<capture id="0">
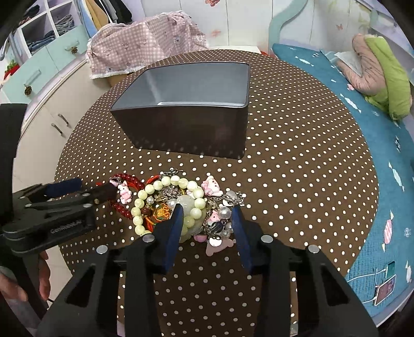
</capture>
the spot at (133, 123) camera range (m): 0.153
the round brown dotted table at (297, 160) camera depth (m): 0.159
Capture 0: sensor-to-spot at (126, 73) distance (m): 0.813
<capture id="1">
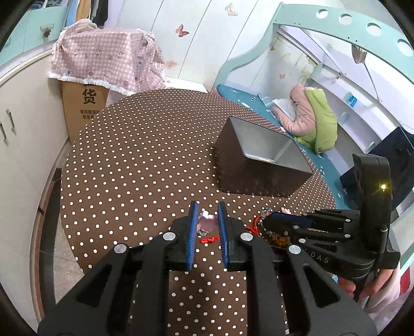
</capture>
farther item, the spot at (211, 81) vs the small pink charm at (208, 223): spot at (211, 81)
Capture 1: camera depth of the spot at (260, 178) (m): 0.203
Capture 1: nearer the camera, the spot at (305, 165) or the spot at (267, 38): spot at (305, 165)
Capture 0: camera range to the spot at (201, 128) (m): 0.141
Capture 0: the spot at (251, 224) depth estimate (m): 0.089
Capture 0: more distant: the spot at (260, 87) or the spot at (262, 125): spot at (260, 87)
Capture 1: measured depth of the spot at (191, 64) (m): 1.318
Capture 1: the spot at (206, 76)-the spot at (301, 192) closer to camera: spot at (301, 192)
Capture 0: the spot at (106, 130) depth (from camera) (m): 0.234
